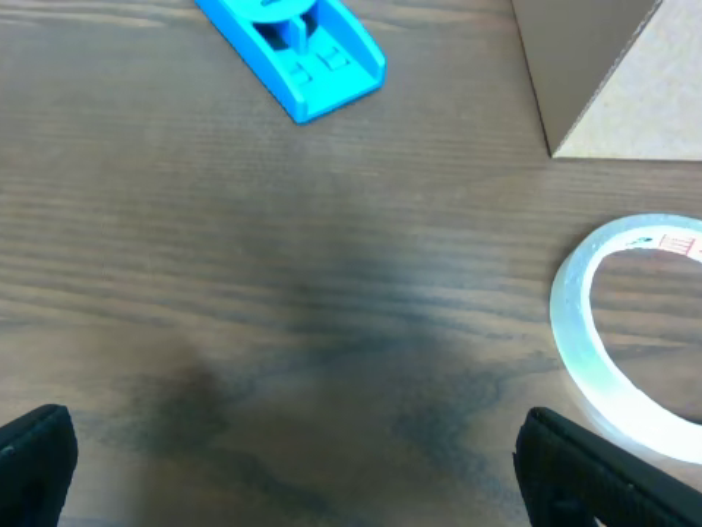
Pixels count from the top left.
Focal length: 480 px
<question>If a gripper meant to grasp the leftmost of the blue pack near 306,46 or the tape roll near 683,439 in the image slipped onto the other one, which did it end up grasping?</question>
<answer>The tape roll</answer>
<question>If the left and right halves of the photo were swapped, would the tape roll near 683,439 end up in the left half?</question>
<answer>Yes</answer>
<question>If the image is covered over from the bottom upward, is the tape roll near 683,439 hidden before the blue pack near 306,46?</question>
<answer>Yes</answer>
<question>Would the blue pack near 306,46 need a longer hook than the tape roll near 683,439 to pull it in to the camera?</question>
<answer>Yes</answer>
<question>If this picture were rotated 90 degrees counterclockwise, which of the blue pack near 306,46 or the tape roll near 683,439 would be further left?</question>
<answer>The blue pack</answer>
